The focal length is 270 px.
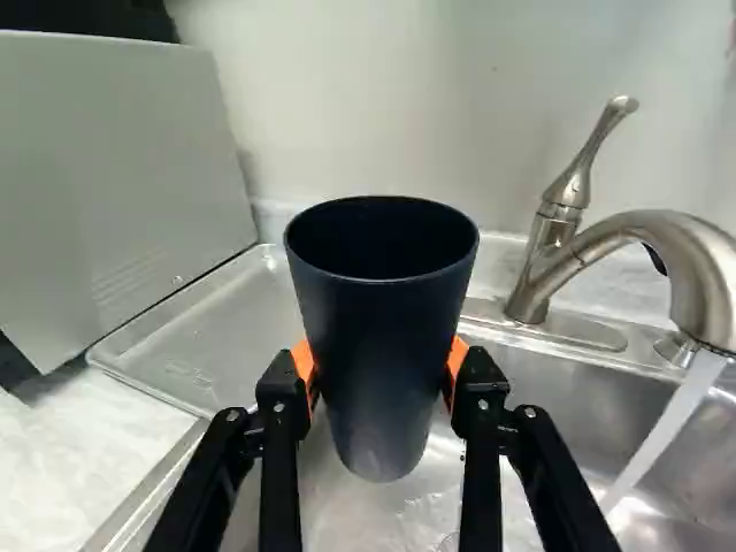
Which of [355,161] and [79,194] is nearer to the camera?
[79,194]

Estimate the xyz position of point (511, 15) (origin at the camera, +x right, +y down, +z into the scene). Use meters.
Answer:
(0.151, -0.319, 0.304)

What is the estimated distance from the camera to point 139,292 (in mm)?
346

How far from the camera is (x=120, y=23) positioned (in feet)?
0.927

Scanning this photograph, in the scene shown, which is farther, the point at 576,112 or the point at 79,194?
the point at 576,112

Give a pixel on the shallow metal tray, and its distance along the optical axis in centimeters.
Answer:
[220,327], 37.3 centimeters

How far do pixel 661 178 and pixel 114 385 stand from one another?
2.294 feet

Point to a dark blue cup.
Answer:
(381,315)

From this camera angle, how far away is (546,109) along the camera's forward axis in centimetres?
33.9

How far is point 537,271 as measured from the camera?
325 millimetres

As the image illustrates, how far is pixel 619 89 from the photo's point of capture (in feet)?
1.007

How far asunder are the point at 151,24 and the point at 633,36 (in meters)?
0.560

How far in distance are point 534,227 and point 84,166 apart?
488 mm

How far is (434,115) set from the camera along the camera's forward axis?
0.380m

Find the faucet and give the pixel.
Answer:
[703, 277]

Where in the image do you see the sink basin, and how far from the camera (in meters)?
(522,391), 0.378 meters

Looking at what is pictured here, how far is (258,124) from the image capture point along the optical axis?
1.531 ft

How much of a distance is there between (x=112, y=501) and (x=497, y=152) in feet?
1.815

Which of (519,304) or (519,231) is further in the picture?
(519,231)

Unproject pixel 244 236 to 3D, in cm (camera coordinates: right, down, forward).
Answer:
(-24.8, -10.0, 49.6)

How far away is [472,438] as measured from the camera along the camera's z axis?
108mm
